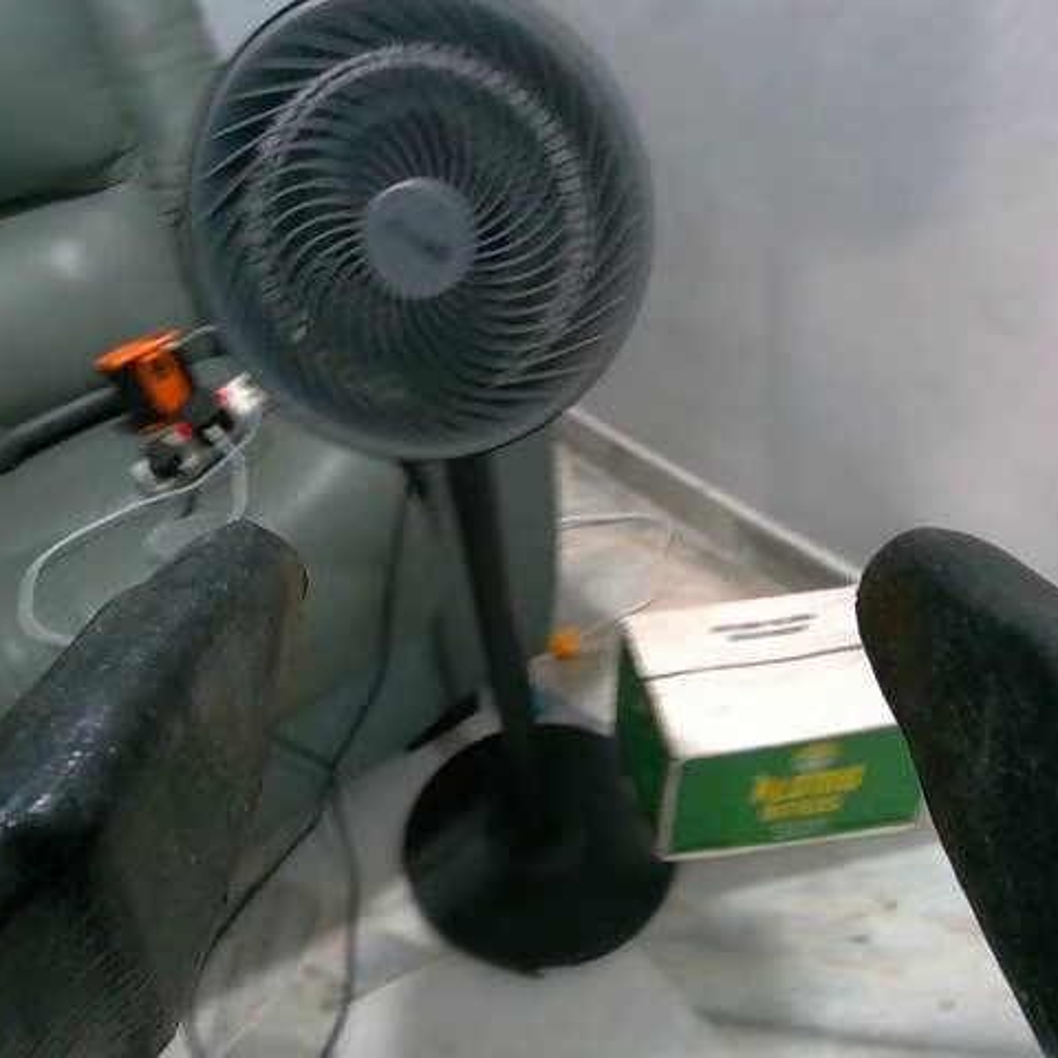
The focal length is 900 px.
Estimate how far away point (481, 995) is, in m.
0.85
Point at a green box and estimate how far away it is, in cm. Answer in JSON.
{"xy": [765, 746], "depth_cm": 83.0}
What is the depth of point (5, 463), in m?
0.95
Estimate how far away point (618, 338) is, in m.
0.51
